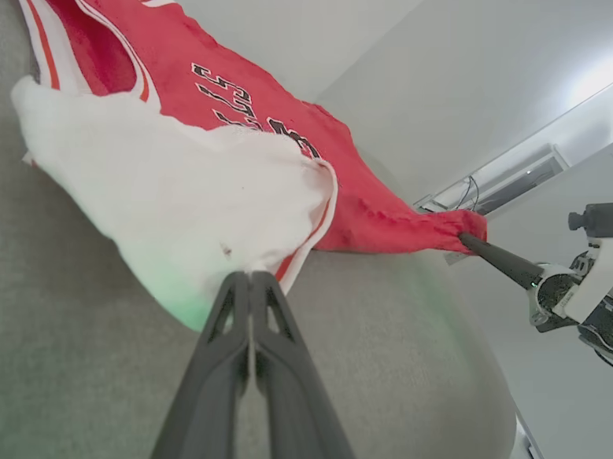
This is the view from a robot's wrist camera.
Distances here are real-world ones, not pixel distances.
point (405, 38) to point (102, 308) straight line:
68.3 centimeters.
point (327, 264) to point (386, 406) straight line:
11.0 centimeters.
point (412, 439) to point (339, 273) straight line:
12.8 centimeters.
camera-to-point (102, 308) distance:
15.0 centimeters.
